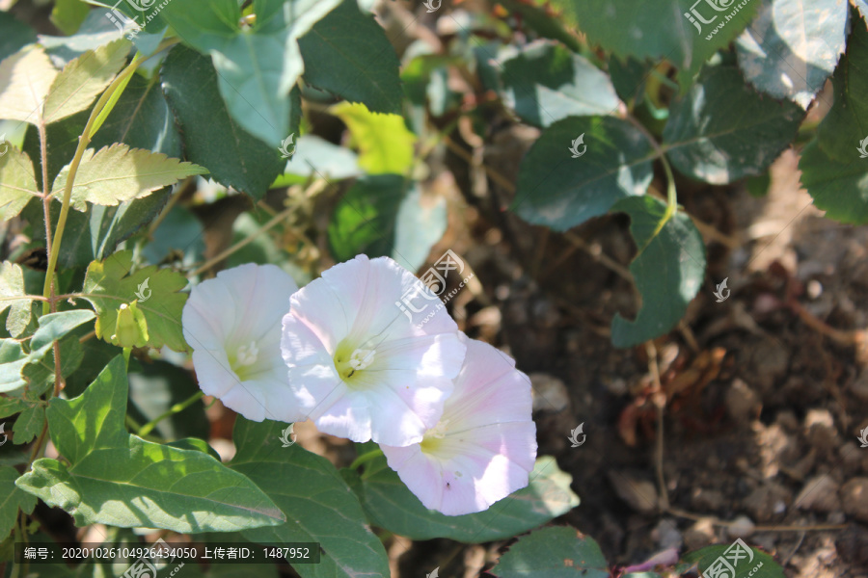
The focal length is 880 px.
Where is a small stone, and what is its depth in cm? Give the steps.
Location: (635, 491)
Opposite edges: (609, 472), (657, 508)
Apparent size = sqrt((657 - 609)^2 + (508 - 472)^2) = 60 px
Real size: about 1.6 cm
Depth = focal length * real size / apparent size = 880 * 1.6 / 60 = 23.5 cm
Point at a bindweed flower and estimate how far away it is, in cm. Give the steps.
Location: (367, 355)
Opposite edges: (321, 276), (420, 440)
Apparent size = sqrt((420 - 321)^2 + (440 - 276)^2) = 192 px
Real size: about 3.9 cm
Depth = focal length * real size / apparent size = 880 * 3.9 / 192 = 17.9 cm
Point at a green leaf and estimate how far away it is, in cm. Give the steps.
Location: (136, 471)
Opposite edges: (51, 436), (281, 523)
Apparent size = sqrt((281 - 51)^2 + (523 - 436)^2) = 246 px
Real size: about 4.6 cm
Depth = focal length * real size / apparent size = 880 * 4.6 / 246 = 16.5 cm
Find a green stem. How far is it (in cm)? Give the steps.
Location: (73, 170)
Opposite edges: (42, 313), (137, 53)
Apparent size = sqrt((137 - 42)^2 + (313 - 53)^2) = 277 px
Real size: about 5.6 cm
Depth = focal length * real size / apparent size = 880 * 5.6 / 277 = 17.8 cm
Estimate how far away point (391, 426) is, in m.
0.17
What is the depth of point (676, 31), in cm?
17.8
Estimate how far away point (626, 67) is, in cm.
22.7
